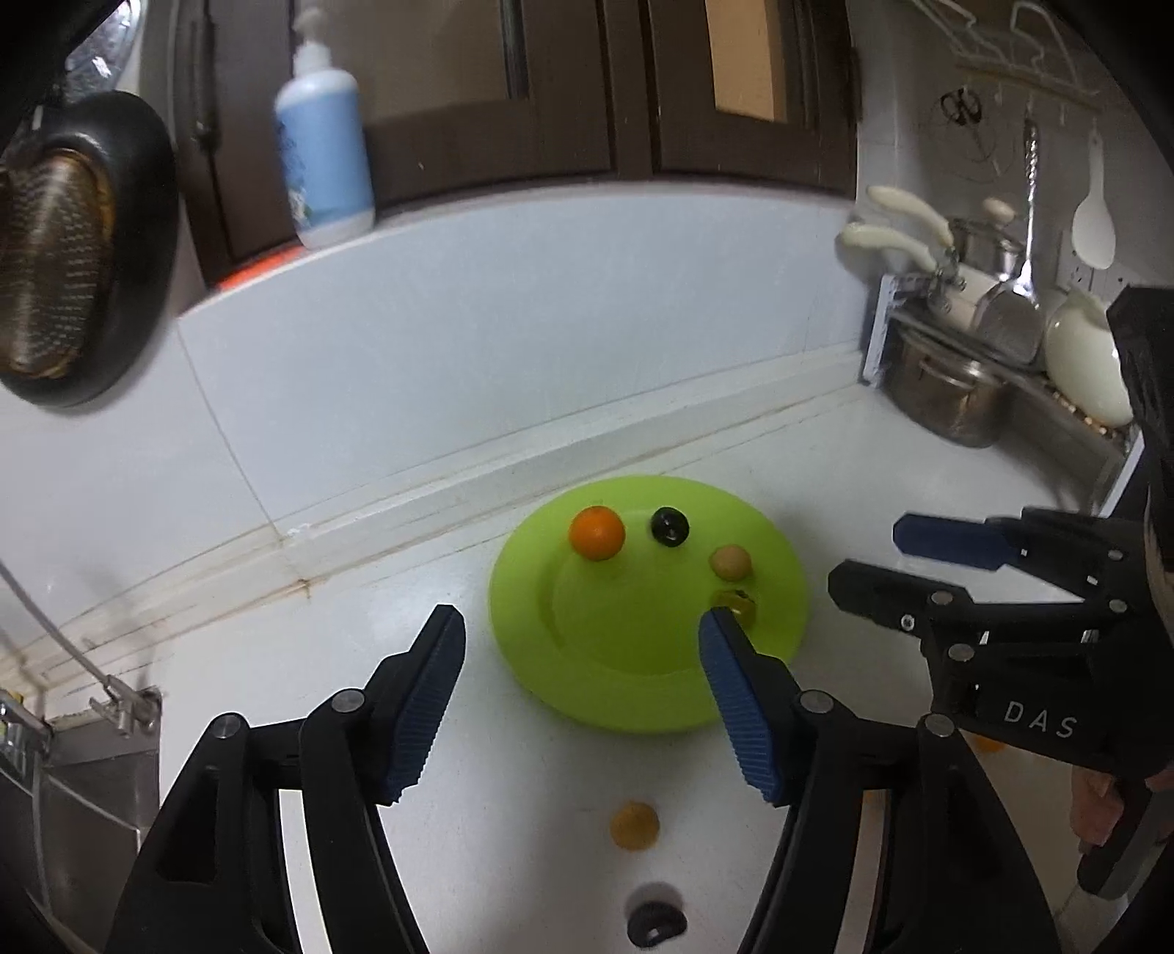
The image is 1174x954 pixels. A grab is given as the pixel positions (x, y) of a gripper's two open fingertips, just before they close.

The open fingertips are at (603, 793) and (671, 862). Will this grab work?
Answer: Yes

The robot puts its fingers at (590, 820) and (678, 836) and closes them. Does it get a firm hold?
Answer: Yes

